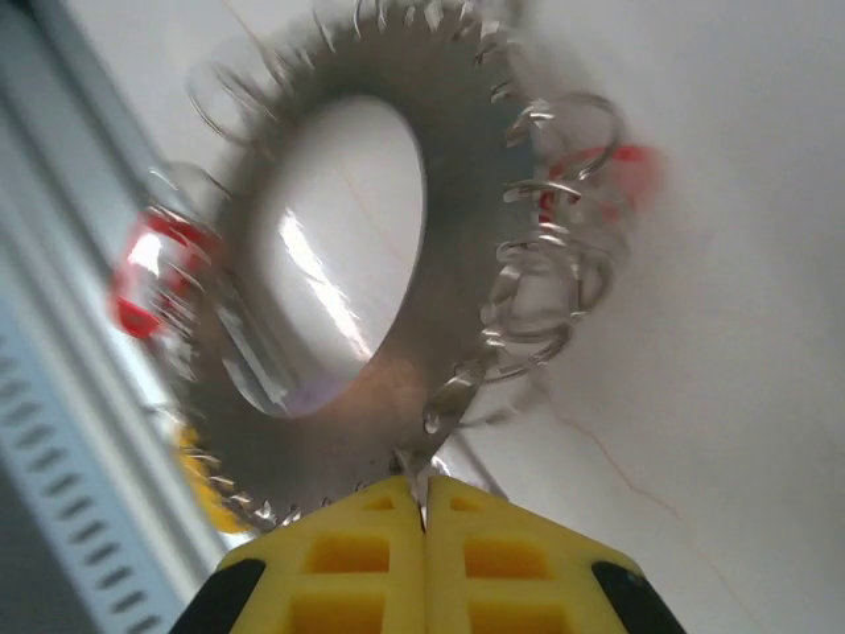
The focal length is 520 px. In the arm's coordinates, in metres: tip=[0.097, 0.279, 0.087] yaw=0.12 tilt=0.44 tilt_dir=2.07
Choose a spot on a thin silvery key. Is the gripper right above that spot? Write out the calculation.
Thin silvery key: pixel (446, 410)
Where the gripper would land: (448, 450)
Offset right in the picture ≈ 0.000 m
Offset up in the picture ≈ 0.009 m
Picture right, in the arm's axes = (cos(yaw), sin(yaw)) = (cos(0.12), sin(0.12)) = (0.993, 0.120)
Picture up, in the arm's axes = (-sin(yaw), cos(yaw)) = (-0.120, 0.993)
Move = offset right × picture right + offset up × picture up = 0.000 × (0.993, 0.120) + 0.009 × (-0.120, 0.993) = (-0.001, 0.009) m
New position = tip + move = (0.097, 0.279) + (-0.001, 0.009) = (0.096, 0.288) m
Distance to move = √((-0.001)² + 0.009²) = 0.009 m
Lined up (within 0.02 m)? 0.009 < 0.02, so yes
